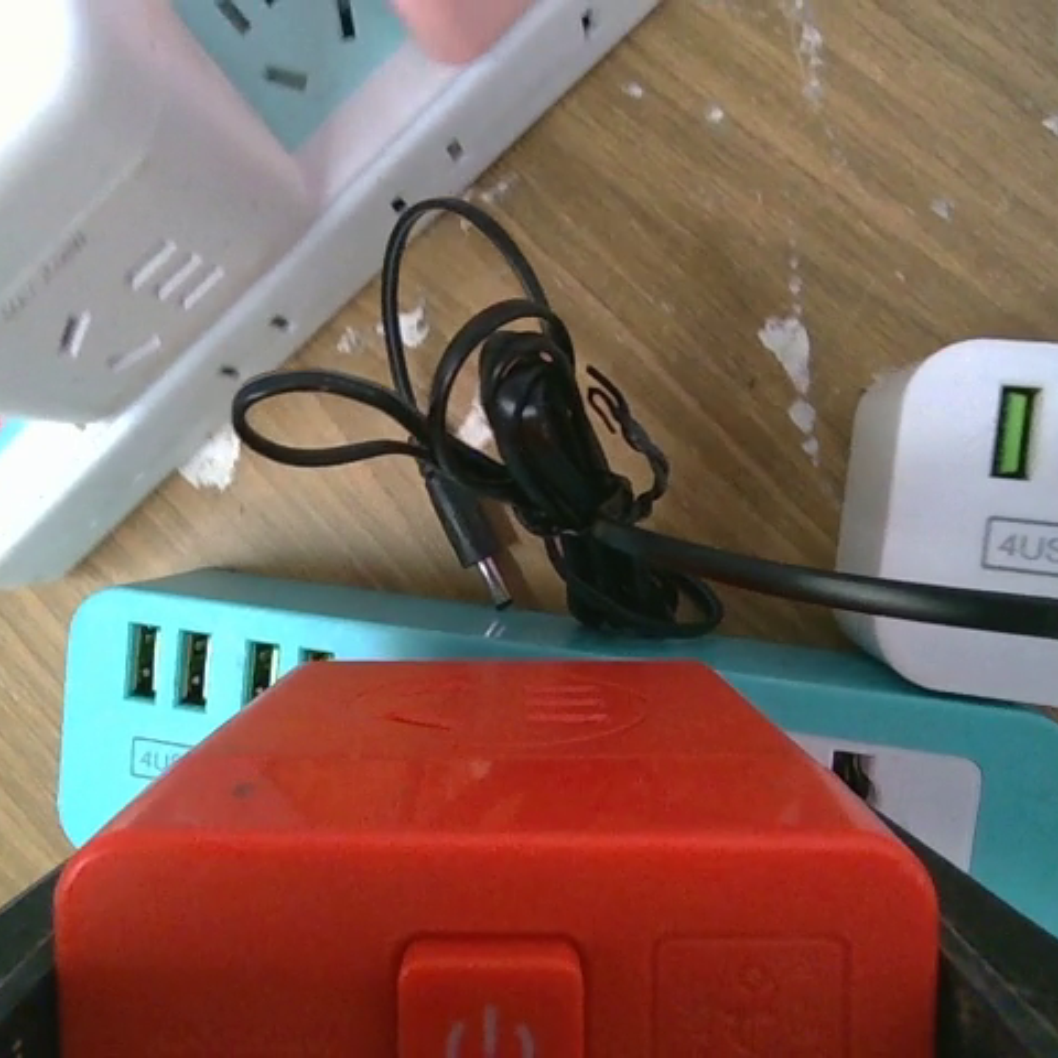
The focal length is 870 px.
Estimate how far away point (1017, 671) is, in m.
0.116
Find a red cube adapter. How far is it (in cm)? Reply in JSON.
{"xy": [430, 858], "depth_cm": 5.6}
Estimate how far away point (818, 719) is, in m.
0.122
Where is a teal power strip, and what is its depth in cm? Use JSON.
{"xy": [166, 655], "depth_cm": 14.4}
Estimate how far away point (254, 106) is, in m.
0.137
